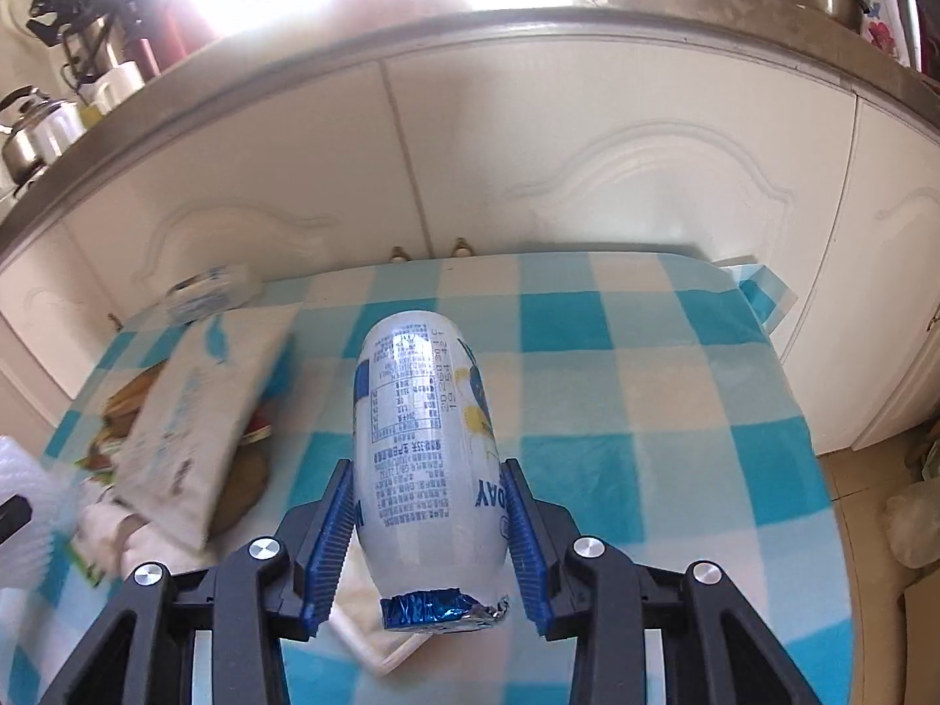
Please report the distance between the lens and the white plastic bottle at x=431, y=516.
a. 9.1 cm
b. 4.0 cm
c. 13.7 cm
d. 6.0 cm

a

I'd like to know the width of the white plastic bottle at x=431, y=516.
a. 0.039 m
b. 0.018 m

a

